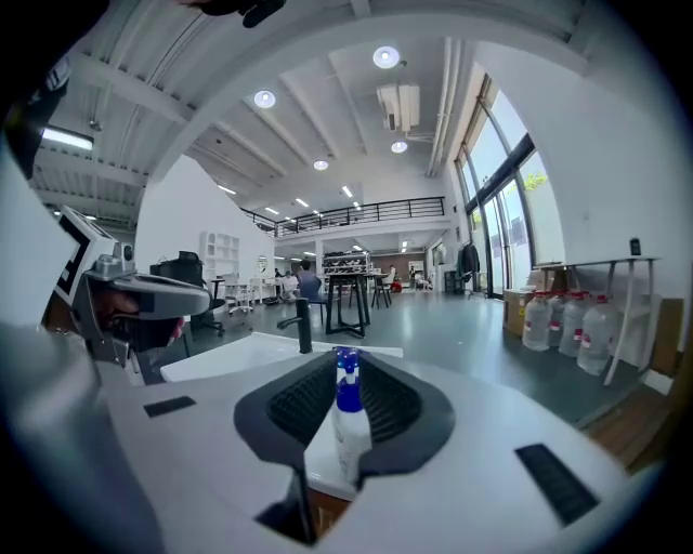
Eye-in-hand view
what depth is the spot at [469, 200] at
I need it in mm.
Approximately 3899 millimeters
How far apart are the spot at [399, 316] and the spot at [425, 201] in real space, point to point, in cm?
Approximately 490.0 centimeters
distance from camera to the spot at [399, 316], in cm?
Approximately 268.3 centimeters
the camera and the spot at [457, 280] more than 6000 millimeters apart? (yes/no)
No
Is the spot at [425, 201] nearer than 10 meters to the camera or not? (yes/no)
Yes
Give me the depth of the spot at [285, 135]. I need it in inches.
Approximately 187.2 inches
